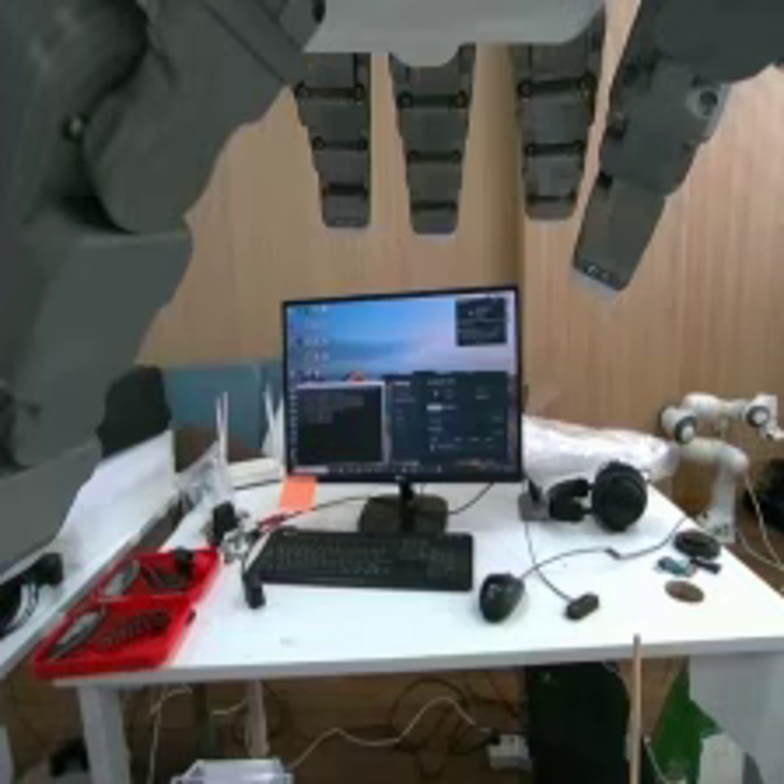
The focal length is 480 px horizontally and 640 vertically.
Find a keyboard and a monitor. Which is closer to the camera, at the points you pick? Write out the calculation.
Keyboard: pixel (288, 558), depth ≈ 97.9 cm
Monitor: pixel (411, 390), depth ≈ 107.9 cm
Depths: 97.9 < 107.9
Closer to the camera: keyboard
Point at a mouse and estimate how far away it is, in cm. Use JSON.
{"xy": [498, 596], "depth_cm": 79.4}
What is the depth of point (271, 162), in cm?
267.5
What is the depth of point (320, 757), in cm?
162.0
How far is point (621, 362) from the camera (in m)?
2.580
